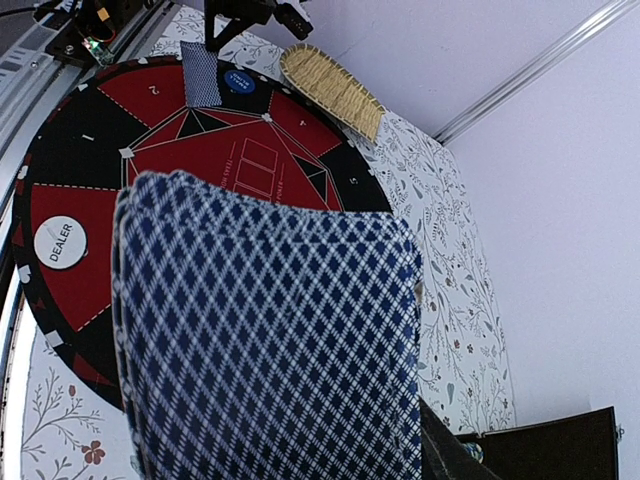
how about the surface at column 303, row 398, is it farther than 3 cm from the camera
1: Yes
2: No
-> 1
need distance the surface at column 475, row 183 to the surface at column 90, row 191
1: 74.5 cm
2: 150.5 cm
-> 1
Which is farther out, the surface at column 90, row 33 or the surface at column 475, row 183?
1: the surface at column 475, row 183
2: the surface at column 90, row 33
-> 1
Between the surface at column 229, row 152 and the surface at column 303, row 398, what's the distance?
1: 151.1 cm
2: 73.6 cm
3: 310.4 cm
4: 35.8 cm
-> 4
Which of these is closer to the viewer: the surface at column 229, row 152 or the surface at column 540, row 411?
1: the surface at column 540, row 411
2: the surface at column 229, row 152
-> 2
